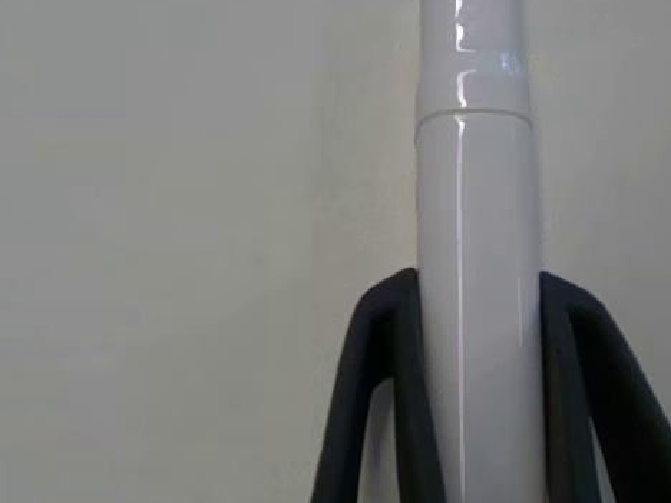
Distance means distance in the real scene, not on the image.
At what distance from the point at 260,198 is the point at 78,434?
4.0 centimetres

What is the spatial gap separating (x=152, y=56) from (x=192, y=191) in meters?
0.023

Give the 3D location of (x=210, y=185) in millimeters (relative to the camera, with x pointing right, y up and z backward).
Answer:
(-17, 9, -132)

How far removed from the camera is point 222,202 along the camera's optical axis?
0.428 feet

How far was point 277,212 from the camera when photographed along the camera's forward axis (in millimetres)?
129

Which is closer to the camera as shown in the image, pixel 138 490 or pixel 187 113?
pixel 138 490

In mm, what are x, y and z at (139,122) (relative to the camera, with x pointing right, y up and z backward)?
(-27, 18, -136)

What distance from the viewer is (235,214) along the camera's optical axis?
0.129m

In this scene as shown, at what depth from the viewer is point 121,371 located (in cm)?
12.2

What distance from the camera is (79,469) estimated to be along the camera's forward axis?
0.386 ft

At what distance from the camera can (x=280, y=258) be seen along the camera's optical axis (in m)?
0.126

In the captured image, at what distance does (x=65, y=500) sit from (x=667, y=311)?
8.3cm

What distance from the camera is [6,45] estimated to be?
0.474 ft

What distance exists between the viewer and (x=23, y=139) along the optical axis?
138 mm
